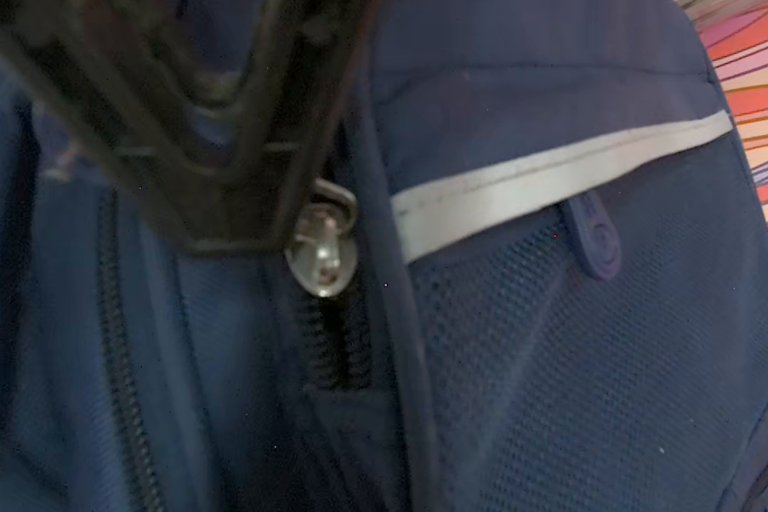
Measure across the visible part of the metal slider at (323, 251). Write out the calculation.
Actual size ≈ 1.6 cm
Endpoints: (308, 292), (347, 190)
Apparent size = √((347 - 308)² + (292 - 190)²) = 109 px
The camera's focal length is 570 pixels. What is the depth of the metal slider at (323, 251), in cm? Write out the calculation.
Depth = focal length · actual size / apparent size = 570 · 1.6 / 109 = 8.4 cm
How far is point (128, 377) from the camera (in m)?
0.09
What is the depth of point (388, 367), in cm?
8.7
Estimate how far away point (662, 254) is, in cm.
17.1
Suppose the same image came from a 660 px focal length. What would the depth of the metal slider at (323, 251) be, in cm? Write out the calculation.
Depth = focal length · actual size / apparent size = 660 · 1.6 / 109 = 9.7 cm
